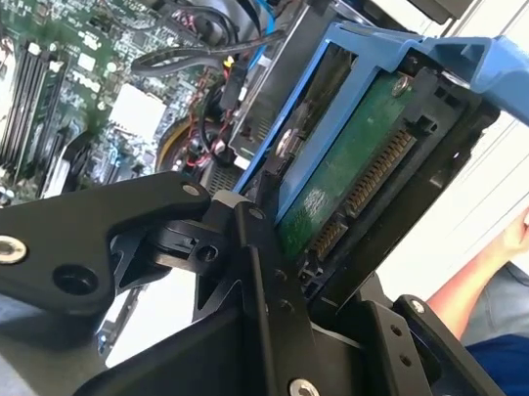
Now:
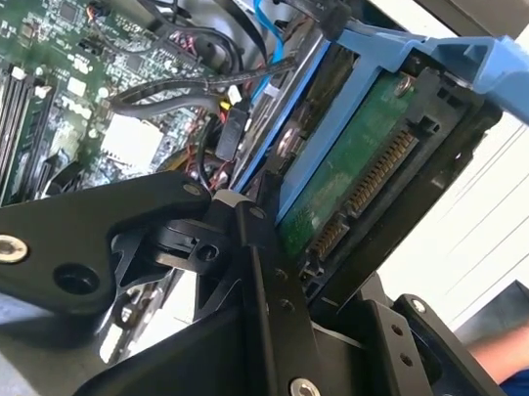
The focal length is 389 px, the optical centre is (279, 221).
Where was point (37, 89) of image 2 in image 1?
[51, 64]
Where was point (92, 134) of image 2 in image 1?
[100, 106]
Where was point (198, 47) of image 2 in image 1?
[198, 25]
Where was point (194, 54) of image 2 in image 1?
[194, 31]
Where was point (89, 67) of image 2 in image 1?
[98, 44]
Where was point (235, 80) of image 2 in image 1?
[233, 49]
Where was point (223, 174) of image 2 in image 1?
[221, 143]
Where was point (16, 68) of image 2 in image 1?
[32, 44]
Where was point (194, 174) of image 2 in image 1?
[195, 141]
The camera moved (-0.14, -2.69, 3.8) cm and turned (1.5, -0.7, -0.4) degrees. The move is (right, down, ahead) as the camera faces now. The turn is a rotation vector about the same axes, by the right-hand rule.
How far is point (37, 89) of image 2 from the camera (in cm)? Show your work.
Match in image 1: (51, 64)
Lens distortion: small
Without the rotation = (51, 64) rotated by (-1.5, 0.7, 0.4) degrees = (61, 75)
Parallax in x = 61 - 37 = 24 px
Pixels from centre = 61 - 279 = -218 px
Depth = (focal length * move right - pixels from centre * move ahead) / parallax = (389 * (-0.14) - (-218) * 3.8) / 24 = (-54.46 - (-828.4)) / 24 = 773.94 / 24 = 32.2 cm
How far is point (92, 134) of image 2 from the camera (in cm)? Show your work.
Match in image 1: (100, 106)
Lens distortion: small
Without the rotation = (100, 106) rotated by (-1.5, 0.7, 0.4) degrees = (108, 116)
Parallax in y = 116 - 134 = -18 px
Pixels from centre = 116 - 221 = -105 px
Depth = (focal length * move down - pixels from centre * move ahead) / parallax = (389 * (-2.69) - (-105) * 3.8) / (-18) = (-1046.41 - (-399)) / (-18) = -647.41 / (-18) = 36.0 cm
